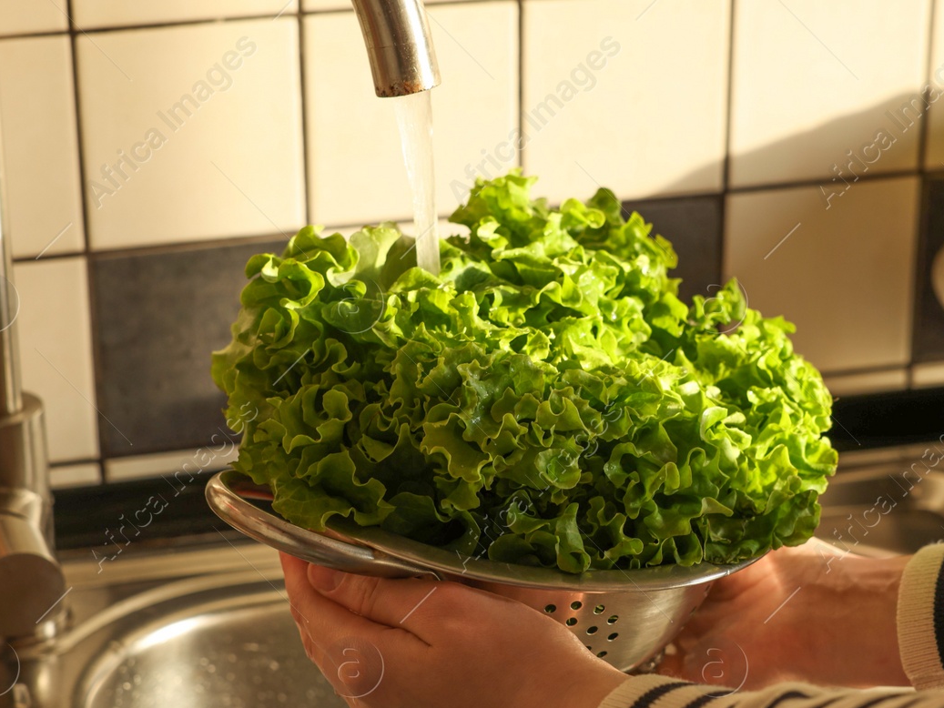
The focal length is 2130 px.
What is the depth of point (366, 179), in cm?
114.8
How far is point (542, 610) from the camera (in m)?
0.867
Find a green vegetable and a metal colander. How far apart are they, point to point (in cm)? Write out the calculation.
Green vegetable: pixel (522, 395), depth ≈ 83.4 cm
Metal colander: pixel (569, 599), depth ≈ 85.9 cm
Gap across the image ≈ 8.3 cm
Depth gap = 85.9 − 83.4 = 2.5 cm
Total distance = √(gap across the image² + depth gap²) = √(8.3² + 2.5²) = 8.7 cm
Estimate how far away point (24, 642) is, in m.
1.072
